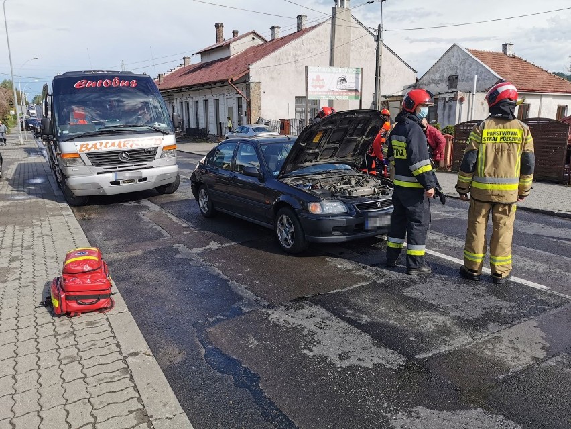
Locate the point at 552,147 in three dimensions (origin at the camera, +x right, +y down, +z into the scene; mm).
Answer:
(7186, -1803, 12320)

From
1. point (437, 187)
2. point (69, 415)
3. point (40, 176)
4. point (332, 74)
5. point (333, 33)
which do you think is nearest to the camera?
point (69, 415)

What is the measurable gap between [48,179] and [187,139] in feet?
77.2

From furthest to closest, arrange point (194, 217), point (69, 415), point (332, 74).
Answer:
point (332, 74), point (194, 217), point (69, 415)

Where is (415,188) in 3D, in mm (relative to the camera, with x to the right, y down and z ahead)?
(1482, -291, 5234)

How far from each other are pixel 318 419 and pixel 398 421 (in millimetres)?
494

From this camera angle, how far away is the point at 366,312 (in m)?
4.37

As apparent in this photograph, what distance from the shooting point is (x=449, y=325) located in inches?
160

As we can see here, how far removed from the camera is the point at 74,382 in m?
3.18

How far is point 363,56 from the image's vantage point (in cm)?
3166

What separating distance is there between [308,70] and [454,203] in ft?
47.2

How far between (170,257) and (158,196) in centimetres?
525

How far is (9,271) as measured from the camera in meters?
5.49

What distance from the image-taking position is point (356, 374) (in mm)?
3330

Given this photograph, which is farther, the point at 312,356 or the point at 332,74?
the point at 332,74

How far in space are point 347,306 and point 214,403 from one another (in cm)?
187

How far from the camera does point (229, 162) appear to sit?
7652mm

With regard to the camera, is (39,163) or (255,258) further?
(39,163)

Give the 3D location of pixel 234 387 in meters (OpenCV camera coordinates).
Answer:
(-0.36, 1.21, 3.21)

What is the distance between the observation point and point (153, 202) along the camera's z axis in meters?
10.4

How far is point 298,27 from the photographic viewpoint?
113ft

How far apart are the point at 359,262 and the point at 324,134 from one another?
185 centimetres
